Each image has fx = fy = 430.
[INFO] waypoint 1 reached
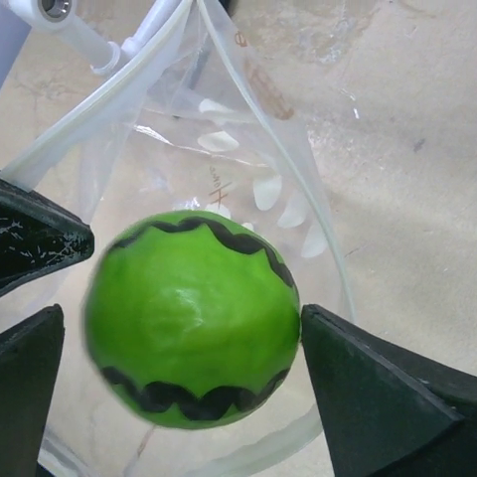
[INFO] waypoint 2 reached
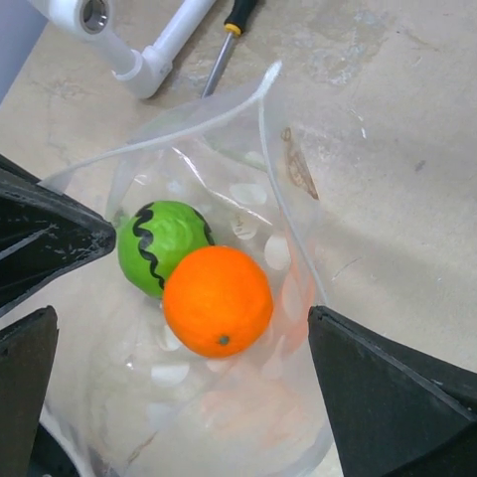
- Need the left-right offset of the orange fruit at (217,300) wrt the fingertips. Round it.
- 2 centimetres right
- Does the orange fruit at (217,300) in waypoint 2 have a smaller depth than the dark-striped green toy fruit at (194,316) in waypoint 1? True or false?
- false
